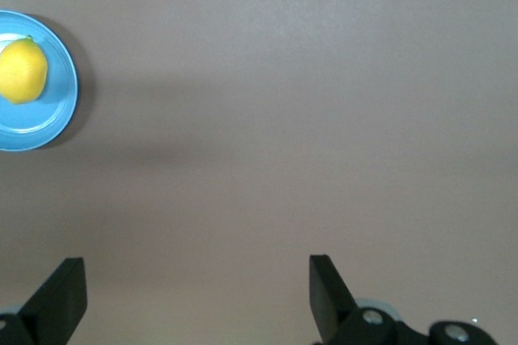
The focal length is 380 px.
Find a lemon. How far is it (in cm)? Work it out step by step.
Position in the image: (21, 69)
Endpoints: (0, 93), (41, 51)
Span in pixels = sqrt((41 - 0)^2 + (93 - 51)^2) = 59 px
True span: about 7.5 cm
Depth = focal length * true span / span in pixels = 380 * 7.5 / 59 = 48.3 cm
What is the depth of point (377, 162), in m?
0.579
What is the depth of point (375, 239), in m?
0.603
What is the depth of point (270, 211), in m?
0.593
